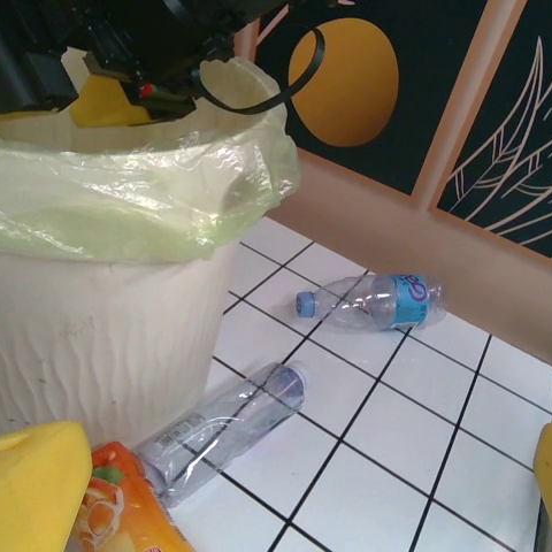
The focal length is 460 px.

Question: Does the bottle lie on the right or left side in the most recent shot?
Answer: right

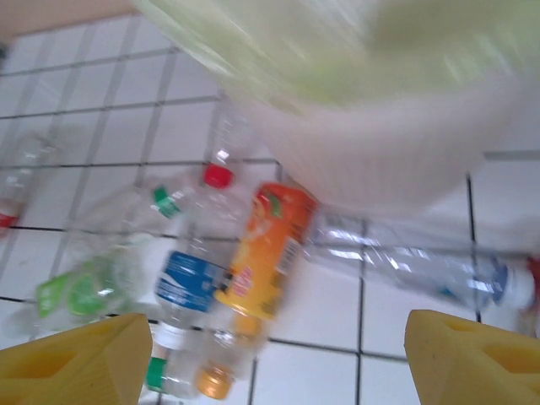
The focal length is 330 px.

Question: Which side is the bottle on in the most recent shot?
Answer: right

